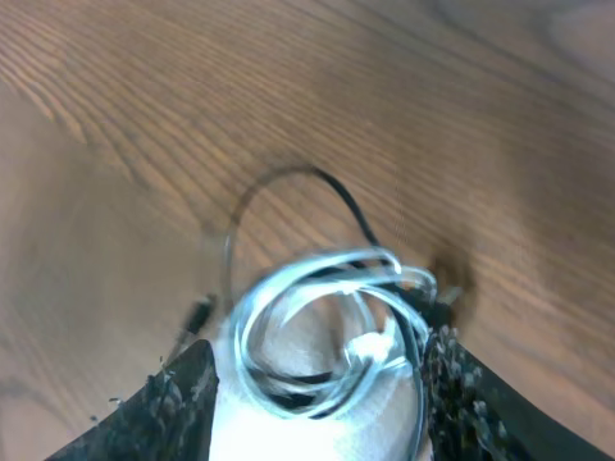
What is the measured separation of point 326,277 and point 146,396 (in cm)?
21.3

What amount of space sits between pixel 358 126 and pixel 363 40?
0.234 ft

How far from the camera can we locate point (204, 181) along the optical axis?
331 mm

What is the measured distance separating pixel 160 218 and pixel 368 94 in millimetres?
189

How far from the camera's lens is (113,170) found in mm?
367

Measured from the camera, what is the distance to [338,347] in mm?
264

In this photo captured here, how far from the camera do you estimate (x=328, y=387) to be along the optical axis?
261 mm

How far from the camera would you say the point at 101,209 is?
0.362 m

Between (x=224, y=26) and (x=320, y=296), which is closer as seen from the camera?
(x=320, y=296)

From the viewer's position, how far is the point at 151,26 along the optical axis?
0.396m

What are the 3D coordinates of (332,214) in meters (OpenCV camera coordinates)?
(0.017, -0.011, 0.288)

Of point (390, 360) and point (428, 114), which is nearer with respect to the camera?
point (390, 360)

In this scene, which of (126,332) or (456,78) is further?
(126,332)

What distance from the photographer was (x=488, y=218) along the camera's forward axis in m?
0.252

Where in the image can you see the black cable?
(344,197)

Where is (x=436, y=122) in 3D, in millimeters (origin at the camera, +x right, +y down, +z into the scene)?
(86, -73, 278)

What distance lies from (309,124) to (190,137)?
0.106m

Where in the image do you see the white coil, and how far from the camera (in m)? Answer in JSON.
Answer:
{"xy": [326, 325], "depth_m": 0.271}

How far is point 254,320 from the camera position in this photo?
0.289 metres
